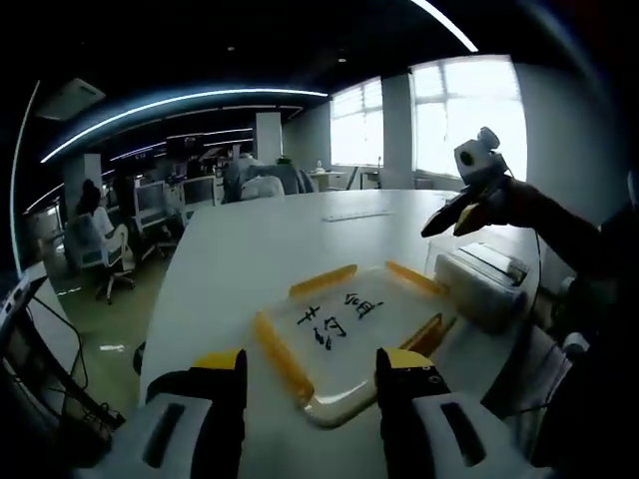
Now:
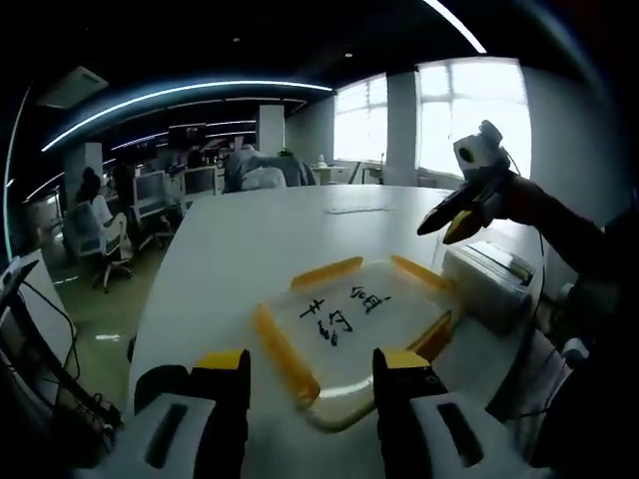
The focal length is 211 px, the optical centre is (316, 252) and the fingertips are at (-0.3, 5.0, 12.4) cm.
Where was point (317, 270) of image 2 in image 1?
[314, 279]
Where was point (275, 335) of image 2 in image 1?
[275, 344]
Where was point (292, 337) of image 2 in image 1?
[289, 344]
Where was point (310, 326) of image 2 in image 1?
[306, 332]
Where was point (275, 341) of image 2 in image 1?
[275, 350]
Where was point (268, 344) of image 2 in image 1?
[268, 353]
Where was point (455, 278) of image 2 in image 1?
[448, 282]
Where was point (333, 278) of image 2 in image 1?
[331, 286]
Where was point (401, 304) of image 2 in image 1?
[394, 309]
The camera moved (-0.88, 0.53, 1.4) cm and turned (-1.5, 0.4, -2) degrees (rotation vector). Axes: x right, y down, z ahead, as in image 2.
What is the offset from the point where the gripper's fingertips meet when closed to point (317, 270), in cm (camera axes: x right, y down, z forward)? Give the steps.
Same point in image 1: (314, 279)
Lens distortion: small
With the camera's turn undone = (314, 279) rotated by (1.5, -0.4, 2) degrees = (312, 273)
Parallax in x = 312 - 317 = -5 px, too small to triangulate
Estimated depth ~ 26.6 cm
Right of the camera = (x - centre x) * depth / focal length = (317 - 316) * 26.6 / 211 = 0.1 cm
Down from the camera = (y - centre y) * depth / focal length = (270 - 252) * 26.6 / 211 = 2.3 cm
Offset = (right, down, depth) - fingertips = (0.1, 2.3, 26.6) - (-0.3, 5.0, 12.4) = (0.4, -2.7, 14.2) cm
Between the fingers? no
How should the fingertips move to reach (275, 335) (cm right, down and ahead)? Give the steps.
Same point in image 1: (275, 344)
Lens distortion: small
With the camera's turn undone = (275, 344) rotated by (1.5, -0.4, 2) degrees = (271, 336)
Parallax in x = 271 - 275 = -4 px, too small to triangulate
Estimated depth ~ 17.2 cm
Right of the camera ~ -3.6 cm
Down from the camera ~ 7.2 cm
Offset = (right, down, depth) - fingertips = (-3.6, 7.2, 17.2) - (-0.3, 5.0, 12.4) = (-3.3, 2.2, 4.8) cm
Between the fingers? no
